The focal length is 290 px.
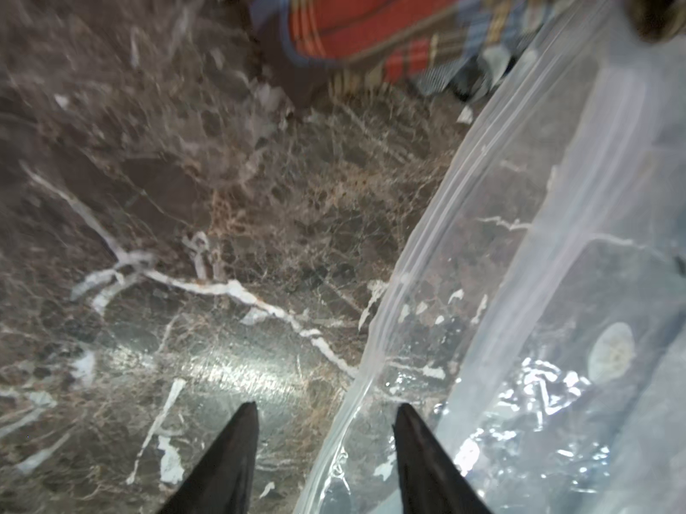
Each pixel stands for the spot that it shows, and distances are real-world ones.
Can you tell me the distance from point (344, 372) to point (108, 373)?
4.67 inches

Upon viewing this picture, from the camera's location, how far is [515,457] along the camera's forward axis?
26.0 cm

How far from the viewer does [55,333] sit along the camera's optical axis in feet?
0.377

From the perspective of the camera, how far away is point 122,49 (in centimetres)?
10.7

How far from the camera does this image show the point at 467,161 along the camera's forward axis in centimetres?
18.0

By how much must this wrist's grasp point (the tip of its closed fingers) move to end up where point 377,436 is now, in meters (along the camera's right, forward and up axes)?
(0.028, 0.099, -0.063)

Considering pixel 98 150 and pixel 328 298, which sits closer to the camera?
pixel 98 150

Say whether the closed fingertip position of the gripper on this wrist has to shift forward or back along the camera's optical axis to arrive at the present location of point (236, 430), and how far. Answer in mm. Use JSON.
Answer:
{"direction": "back", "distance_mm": 21}

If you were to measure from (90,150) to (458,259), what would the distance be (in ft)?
0.650

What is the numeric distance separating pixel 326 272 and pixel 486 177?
0.388 ft

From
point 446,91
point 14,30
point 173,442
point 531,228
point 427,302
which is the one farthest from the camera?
point 531,228

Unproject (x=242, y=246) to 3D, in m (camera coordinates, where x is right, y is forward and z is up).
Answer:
(-0.049, 0.138, 0.005)

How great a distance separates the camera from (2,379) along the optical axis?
0.111m

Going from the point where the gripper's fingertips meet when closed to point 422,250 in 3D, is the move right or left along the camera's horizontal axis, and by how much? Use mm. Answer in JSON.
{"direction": "right", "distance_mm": 54}

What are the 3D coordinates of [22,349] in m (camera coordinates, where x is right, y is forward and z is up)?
(-0.133, 0.111, -0.036)

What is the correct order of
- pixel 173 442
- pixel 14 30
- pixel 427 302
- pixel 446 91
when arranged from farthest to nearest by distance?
1. pixel 427 302
2. pixel 446 91
3. pixel 173 442
4. pixel 14 30

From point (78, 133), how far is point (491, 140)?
0.211 m

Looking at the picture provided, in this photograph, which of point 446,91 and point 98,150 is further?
point 446,91

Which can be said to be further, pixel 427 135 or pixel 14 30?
pixel 427 135

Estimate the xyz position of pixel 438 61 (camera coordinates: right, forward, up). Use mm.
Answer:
(38, 119, 75)

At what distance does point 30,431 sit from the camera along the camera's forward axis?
11.8cm

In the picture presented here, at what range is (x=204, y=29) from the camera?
0.116 metres

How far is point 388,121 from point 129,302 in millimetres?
151

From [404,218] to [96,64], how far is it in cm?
15.3

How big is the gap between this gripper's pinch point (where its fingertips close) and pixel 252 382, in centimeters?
7.4

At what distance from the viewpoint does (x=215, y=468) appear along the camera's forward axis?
0.063 meters

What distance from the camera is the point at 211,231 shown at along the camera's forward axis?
0.431 ft
